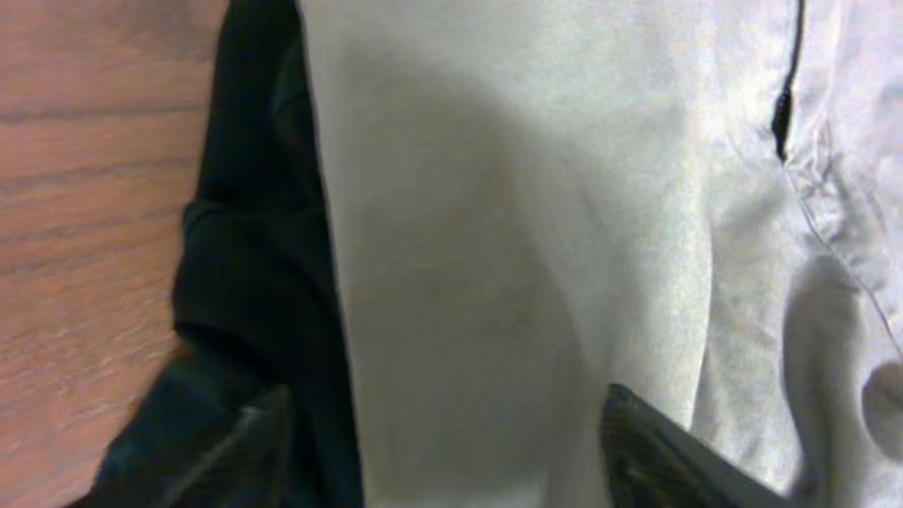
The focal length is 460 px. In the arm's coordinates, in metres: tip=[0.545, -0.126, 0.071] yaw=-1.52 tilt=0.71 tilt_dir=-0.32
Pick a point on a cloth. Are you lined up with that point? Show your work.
Cloth: pixel (590, 244)
Where the gripper would land if it went straight down: (431, 413)
Offset right in the picture ≈ 0.041 m
Offset up in the picture ≈ 0.042 m
Picture right, in the arm's axes = (cos(yaw), sin(yaw)) = (cos(-1.52), sin(-1.52)) = (0.051, -0.999)
Picture up, in the arm's axes = (-sin(yaw), cos(yaw)) = (0.999, 0.051)
Move = offset right × picture right + offset up × picture up = 0.041 × (0.051, -0.999) + 0.042 × (0.999, 0.051) = (0.044, -0.039) m
Target = tip + move = (0.545, -0.126) + (0.044, -0.039) = (0.589, -0.165) m
Length of the move = √(0.044² + (-0.039)²) = 0.059 m
Lined up (within 0.02 m)? 0.059 ≥ 0.02, so no
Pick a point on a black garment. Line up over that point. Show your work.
Black garment: pixel (256, 308)
Where the gripper would land if it went straight down: (431, 413)
Offset right in the picture ≈ -0.044 m
Offset up in the picture ≈ 0.026 m
Picture right, in the arm's axes = (cos(yaw), sin(yaw)) = (cos(-1.52), sin(-1.52)) = (0.051, -0.999)
Picture up, in the arm's axes = (-sin(yaw), cos(yaw)) = (0.999, 0.051)
Move = offset right × picture right + offset up × picture up = -0.044 × (0.051, -0.999) + 0.026 × (0.999, 0.051) = (0.024, 0.045) m
Target = tip + move = (0.545, -0.126) + (0.024, 0.045) = (0.569, -0.081) m
Length of the move = √(0.024² + 0.045²) = 0.051 m
Lined up before the move (within 0.02 m)? 0.051 ≥ 0.02, so no
